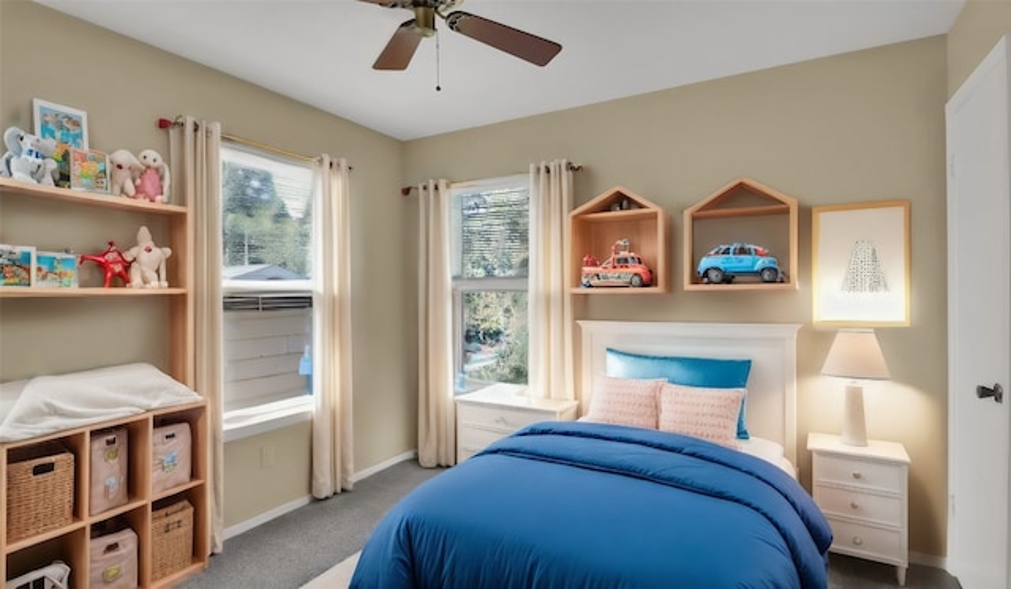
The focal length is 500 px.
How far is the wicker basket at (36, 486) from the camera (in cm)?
198.9
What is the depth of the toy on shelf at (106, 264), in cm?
232.6
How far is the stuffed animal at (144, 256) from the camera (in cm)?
244.9
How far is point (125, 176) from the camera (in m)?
2.379
